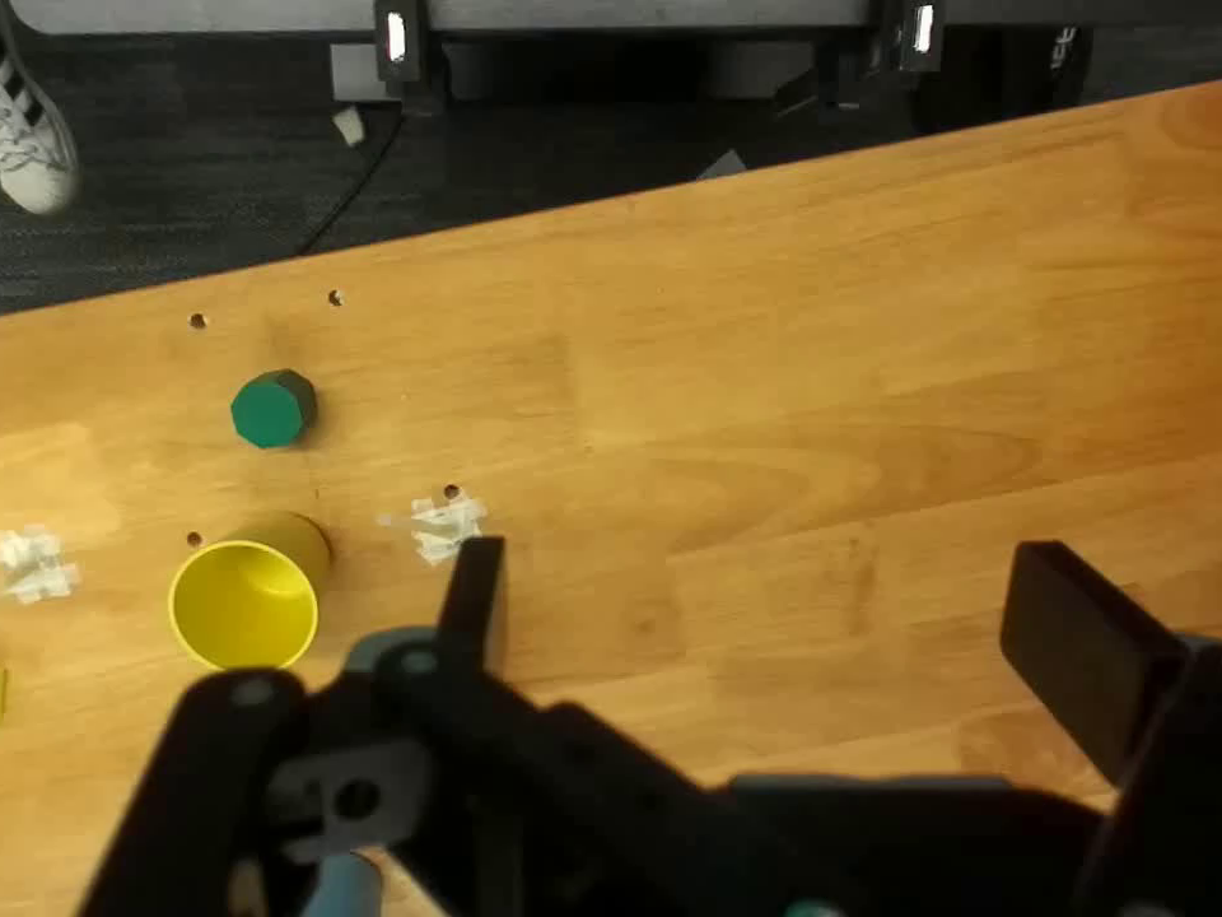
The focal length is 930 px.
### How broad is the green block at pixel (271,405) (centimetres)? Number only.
4.5

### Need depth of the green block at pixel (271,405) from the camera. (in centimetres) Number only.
51.0

